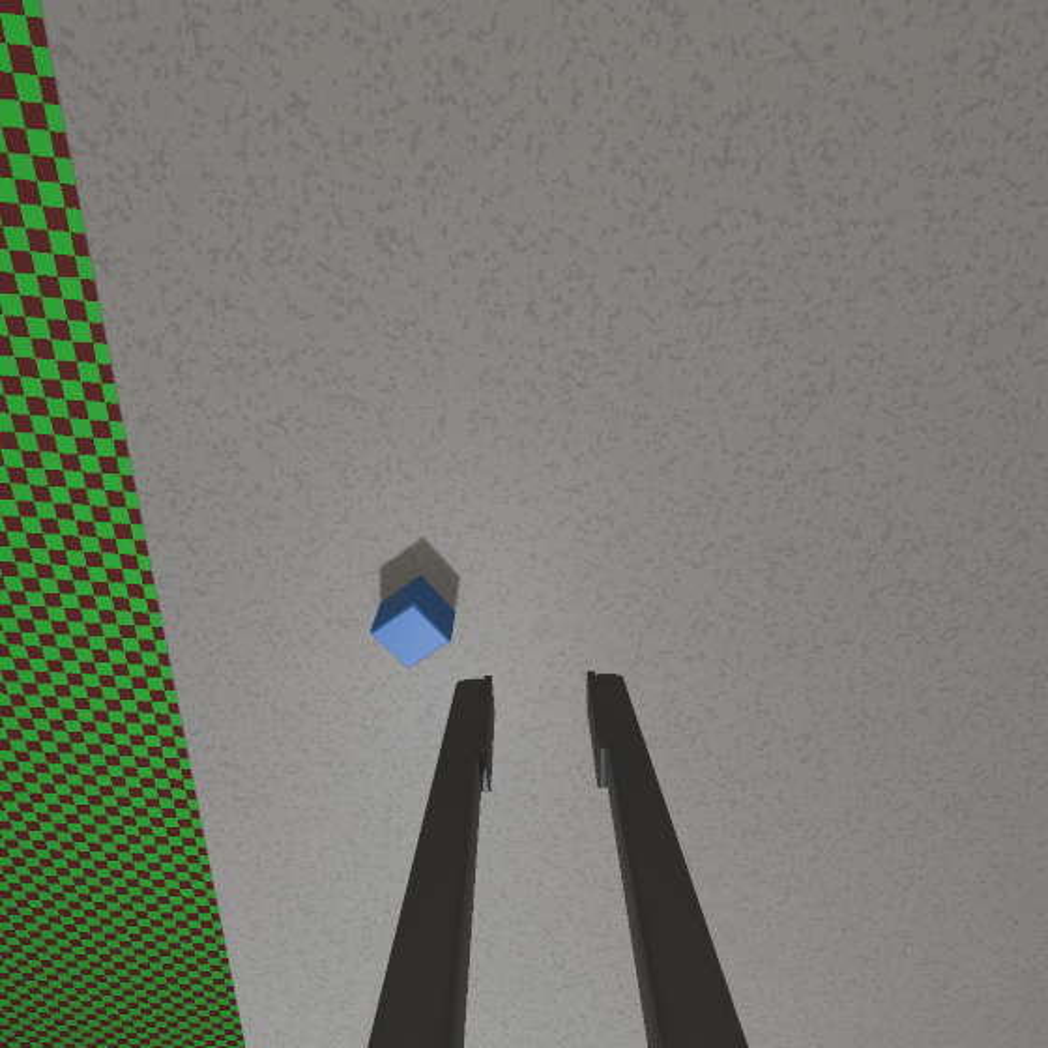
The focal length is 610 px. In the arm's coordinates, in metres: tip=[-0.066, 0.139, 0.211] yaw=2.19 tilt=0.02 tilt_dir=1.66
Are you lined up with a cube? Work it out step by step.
Cube: pixel (414, 622)
Where the gripper would land: (521, 418)
Gap right in the picture ≈ -0.062 m
Gap up in the picture ≈ -0.101 m
Picture right, in the arm's axes = (cos(yaw), sin(yaw)) = (cos(2.19), sin(2.19)) = (-0.580, 0.814)
Picture up, in the arm's axes = (-sin(yaw), cos(yaw)) = (-0.814, -0.580)
Move = gap right * picture right + gap up * picture up = -0.062 * (-0.580, 0.814) + (-0.101) * (-0.814, -0.580) = (0.118, 0.008) m
Goal = tip + move = (-0.066, 0.139) + (0.118, 0.008) = (0.052, 0.147) m
Distance to move = sqrt(0.118^2 + 0.008^2) = 0.118 m
Lined up (within 0.02 m)? 0.118 >= 0.02, so no
